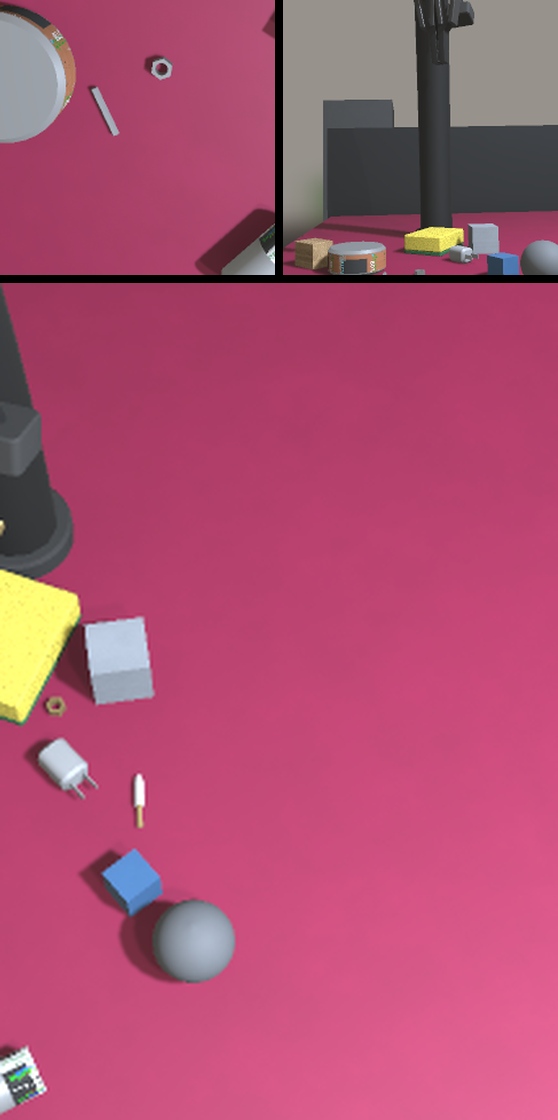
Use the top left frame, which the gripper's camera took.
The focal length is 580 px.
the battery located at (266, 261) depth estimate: 40.0 cm
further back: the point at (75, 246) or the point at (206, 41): the point at (75, 246)
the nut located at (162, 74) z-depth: 39.0 cm
